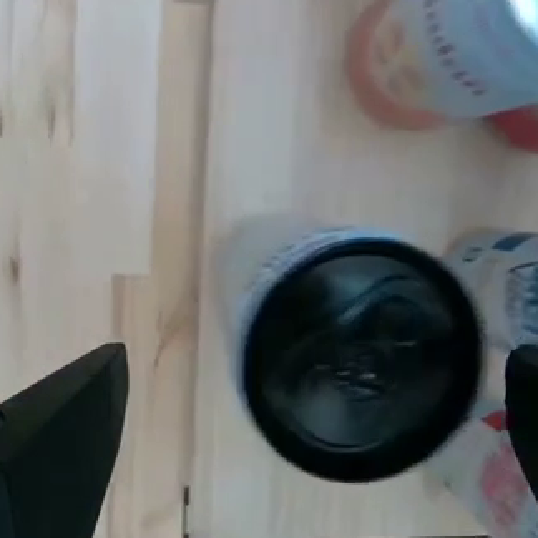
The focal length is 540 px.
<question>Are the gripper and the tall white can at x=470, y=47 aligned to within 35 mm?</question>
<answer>nope</answer>
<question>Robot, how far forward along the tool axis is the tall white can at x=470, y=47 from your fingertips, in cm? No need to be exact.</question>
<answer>Roughly 8 cm.</answer>
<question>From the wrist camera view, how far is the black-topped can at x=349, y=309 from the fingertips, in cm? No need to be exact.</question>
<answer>The fingertips are 2 cm from the black-topped can at x=349, y=309.</answer>
